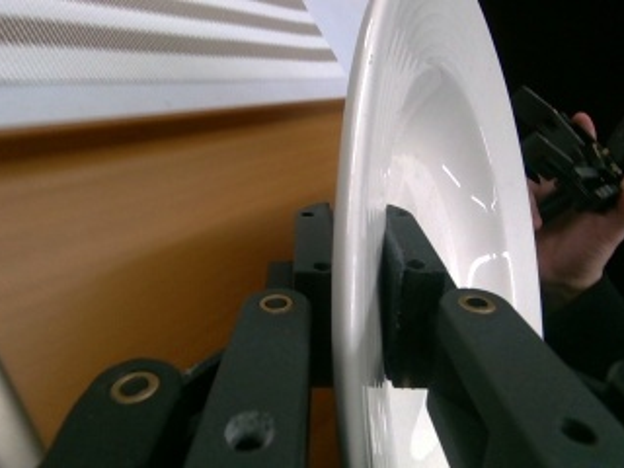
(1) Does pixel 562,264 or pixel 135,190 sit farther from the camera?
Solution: I'd go with pixel 562,264.
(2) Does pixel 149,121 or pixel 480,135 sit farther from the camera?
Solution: pixel 480,135
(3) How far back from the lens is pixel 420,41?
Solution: 14.9 cm.
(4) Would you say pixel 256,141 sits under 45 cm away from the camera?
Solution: yep
